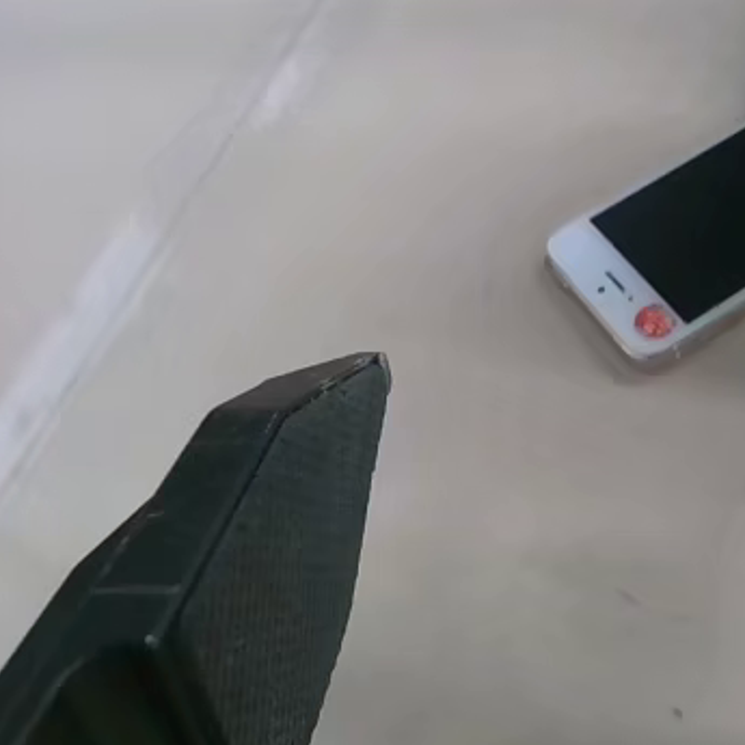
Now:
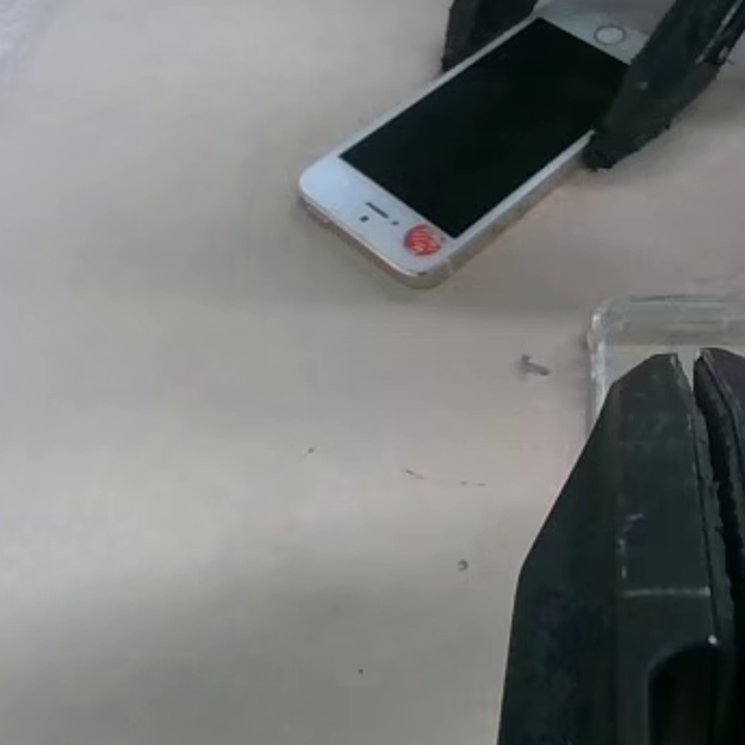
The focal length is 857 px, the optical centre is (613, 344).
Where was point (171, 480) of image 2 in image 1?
[381, 557]
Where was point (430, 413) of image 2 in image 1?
[649, 526]
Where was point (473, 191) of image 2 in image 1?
[723, 267]
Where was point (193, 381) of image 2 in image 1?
[415, 450]
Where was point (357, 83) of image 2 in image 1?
[612, 136]
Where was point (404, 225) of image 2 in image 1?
[639, 302]
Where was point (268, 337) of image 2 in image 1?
[492, 413]
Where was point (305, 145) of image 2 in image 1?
[553, 202]
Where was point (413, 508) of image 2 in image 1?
[617, 637]
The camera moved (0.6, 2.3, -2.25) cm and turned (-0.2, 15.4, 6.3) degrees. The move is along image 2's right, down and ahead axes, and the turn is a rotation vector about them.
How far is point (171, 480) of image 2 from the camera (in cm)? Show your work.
In image 1: (381, 557)
Lens distortion: small
With the camera's turn undone = (381, 557) rotated by (0.2, -15.4, -6.3) degrees = (137, 619)
Parallax in y = 619 − 480 = 139 px
Pixels from centre = 619 − 344 = 275 px
Depth = (focal length × move down − pixels from centre × move ahead) ÷ parallax = (857 × 2.3 − 275 × (-2.25)) ÷ 139 = (1971.1 − (-618.75)) ÷ 139 = 2589.85 ÷ 139 = 18.6 cm
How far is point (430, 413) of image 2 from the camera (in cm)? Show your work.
In image 1: (649, 526)
Lens distortion: small
With the camera's turn undone = (649, 526) rotated by (0.2, -15.4, -6.3) degrees = (436, 535)
Parallax in y = 535 − 413 = 122 px
Pixels from centre = 535 − 344 = 191 px
Depth = (focal length × move down − pixels from centre × move ahead) ÷ parallax = (857 × 2.3 − 191 × (-2.25)) ÷ 122 = (1971.1 − (-429.75)) ÷ 122 = 2400.85 ÷ 122 = 19.7 cm
